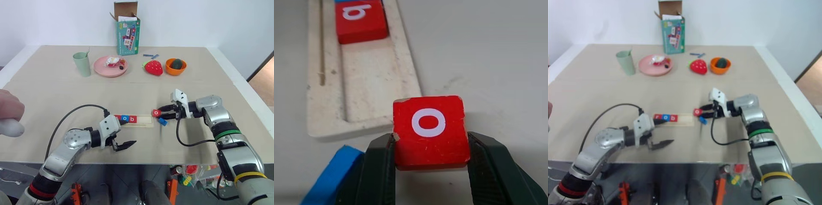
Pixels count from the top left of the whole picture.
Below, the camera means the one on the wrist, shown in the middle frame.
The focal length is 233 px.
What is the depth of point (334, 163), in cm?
10.3
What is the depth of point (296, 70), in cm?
14.2
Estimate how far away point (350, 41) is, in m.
0.149
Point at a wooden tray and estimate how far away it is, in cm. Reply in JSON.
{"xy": [377, 102], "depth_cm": 12.8}
